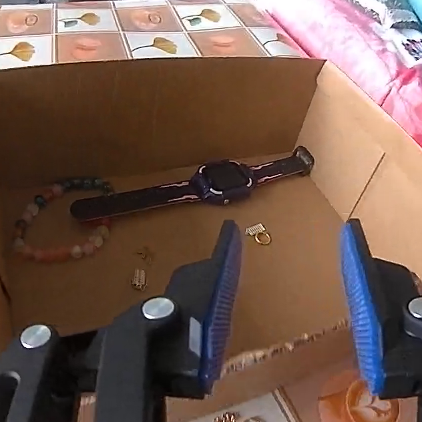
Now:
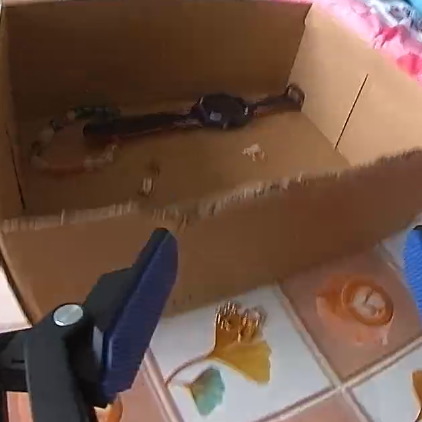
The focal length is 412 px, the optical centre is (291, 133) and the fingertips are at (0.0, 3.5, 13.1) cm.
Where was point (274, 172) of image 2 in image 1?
[279, 263]
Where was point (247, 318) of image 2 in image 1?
out of view
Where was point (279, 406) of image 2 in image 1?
out of view
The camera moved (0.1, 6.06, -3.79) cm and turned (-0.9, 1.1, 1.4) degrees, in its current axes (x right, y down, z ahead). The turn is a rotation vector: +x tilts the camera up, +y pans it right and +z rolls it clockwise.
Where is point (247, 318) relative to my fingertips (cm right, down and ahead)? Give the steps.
Same point in image 1: out of view, so can't triangulate
Estimated depth ≈ 24.6 cm
Right of the camera ≈ -2.8 cm
Down from the camera ≈ 12.0 cm
From the fingertips = (right, down, depth) - fingertips = (-2.8, 12.0, 24.6) - (0.0, 3.5, 13.1) = (-2.8, 8.5, 11.5) cm
Between the fingers? no
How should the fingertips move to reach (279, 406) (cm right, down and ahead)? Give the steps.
Same point in image 1: out of view, so can't triangulate
Estimated depth ≈ 20.2 cm
Right of the camera ≈ -0.7 cm
Down from the camera ≈ 16.0 cm
From the fingertips = (right, down, depth) - fingertips = (-0.7, 16.0, 20.2) - (0.0, 3.5, 13.1) = (-0.7, 12.5, 7.1) cm
Between the fingers? no
